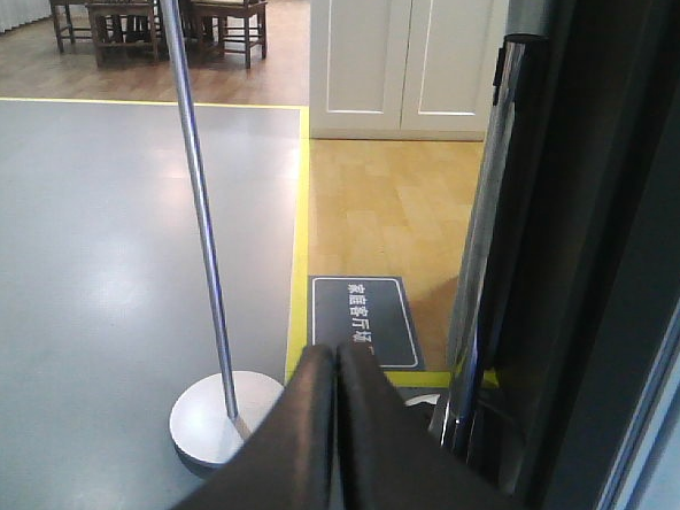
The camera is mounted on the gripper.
How far away does the surface at [40, 167] sit from the point where this was shot, in centimeters? No need to be exact. Spell it out. Answer: Two hundred sixty-two centimetres.
How far away from the viewer does the surface at [10, 373] sit, in centimeters? No need to be exact. Spell it out. Answer: One hundred forty-four centimetres.
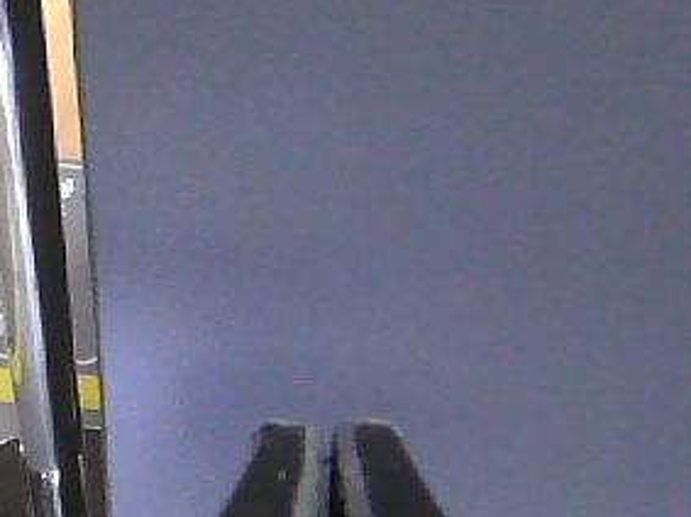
How far away does the surface at [59, 325] sit from the point where this was shot, in centimeters? No need to be exact. Spell it out. Answer: One hundred nine centimetres.
How far away from the viewer does the surface at [177, 162] sit, in centimeters? No need to be exact. Spell it out. Answer: Forty-nine centimetres.
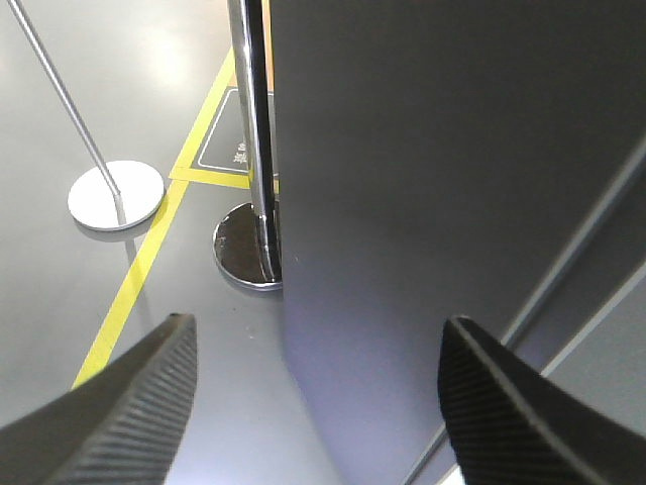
How far away does the surface at [431, 304] sit from the point where this was shot, in centimeters? No need to be exact. Spell it out. Answer: Forty-four centimetres.
How far away from the viewer does the surface at [180, 25] sit, in centimeters? No need to be exact. Spell it out. Answer: Two hundred seventeen centimetres.
